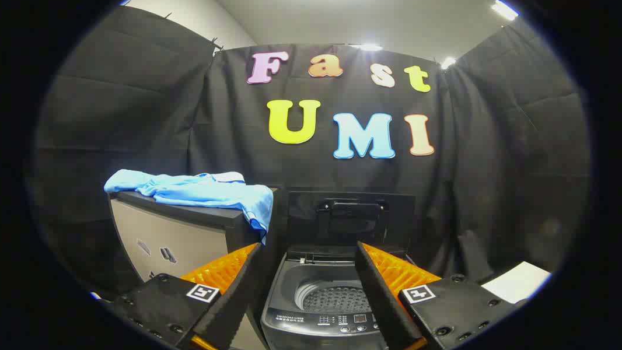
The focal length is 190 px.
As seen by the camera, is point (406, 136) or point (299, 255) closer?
point (299, 255)

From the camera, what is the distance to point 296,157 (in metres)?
1.076

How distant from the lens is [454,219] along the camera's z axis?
856mm

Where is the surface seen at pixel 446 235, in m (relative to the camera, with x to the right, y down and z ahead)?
(0.850, 0.444, 0.925)

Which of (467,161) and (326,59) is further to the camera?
(326,59)

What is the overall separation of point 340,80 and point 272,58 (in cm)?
53.5

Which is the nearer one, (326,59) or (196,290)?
(196,290)

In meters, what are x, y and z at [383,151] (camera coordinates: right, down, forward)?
(0.411, -0.149, 1.022)

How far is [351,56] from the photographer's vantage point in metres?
1.088

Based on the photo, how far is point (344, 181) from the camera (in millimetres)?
1042

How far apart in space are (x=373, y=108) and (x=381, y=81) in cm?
26.2

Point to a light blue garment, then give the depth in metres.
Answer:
(198, 189), 0.316 metres

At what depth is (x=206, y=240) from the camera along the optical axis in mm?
261

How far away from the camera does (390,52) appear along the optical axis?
3.616 feet

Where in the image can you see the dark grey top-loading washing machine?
[324, 318]

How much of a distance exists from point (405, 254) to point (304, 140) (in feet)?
2.756

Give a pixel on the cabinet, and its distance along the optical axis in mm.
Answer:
[170, 239], 263 mm

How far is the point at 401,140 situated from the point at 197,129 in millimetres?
1209

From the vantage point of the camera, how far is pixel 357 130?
104.3 centimetres

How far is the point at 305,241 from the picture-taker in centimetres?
49.6
